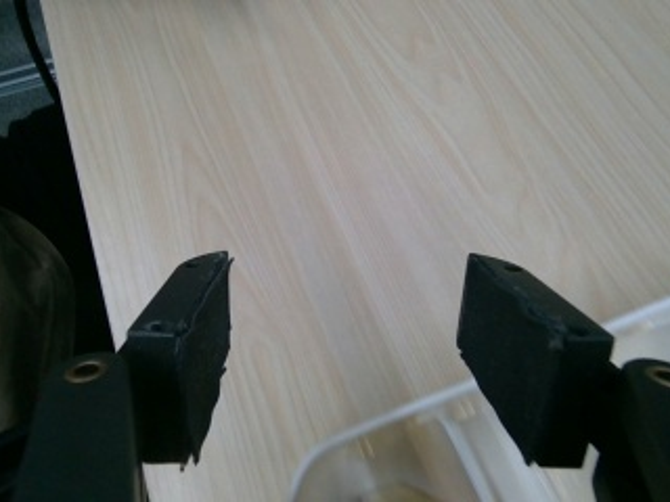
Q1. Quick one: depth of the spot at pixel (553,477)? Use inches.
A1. Approximately 8.6 inches

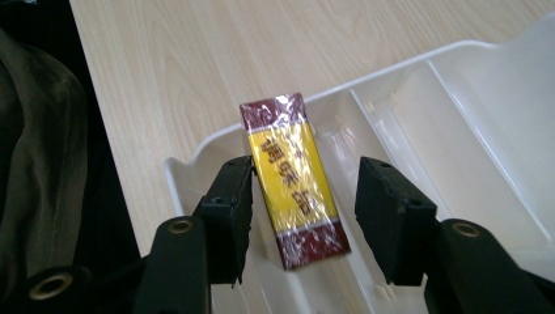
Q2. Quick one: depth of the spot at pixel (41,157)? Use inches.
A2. Approximately 11.2 inches

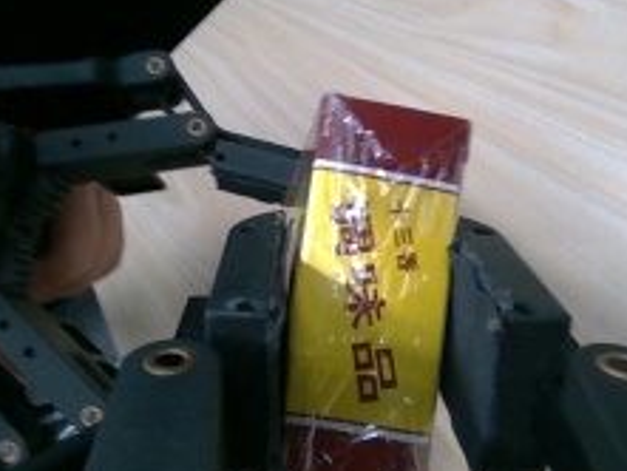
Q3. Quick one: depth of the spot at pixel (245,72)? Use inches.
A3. Approximately 14.8 inches

